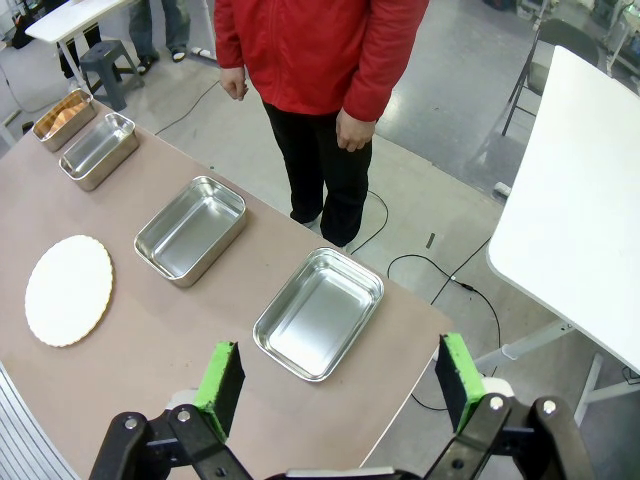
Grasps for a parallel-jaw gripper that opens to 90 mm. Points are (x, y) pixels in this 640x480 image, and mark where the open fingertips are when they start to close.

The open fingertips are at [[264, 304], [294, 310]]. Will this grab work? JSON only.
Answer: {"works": true}

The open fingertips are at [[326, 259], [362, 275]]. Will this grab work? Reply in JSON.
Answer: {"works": false, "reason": "too_narrow"}

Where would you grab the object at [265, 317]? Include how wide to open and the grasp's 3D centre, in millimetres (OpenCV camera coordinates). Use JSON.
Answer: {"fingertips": [[279, 283], [303, 300]], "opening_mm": 46, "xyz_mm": [-46, 69, 556]}

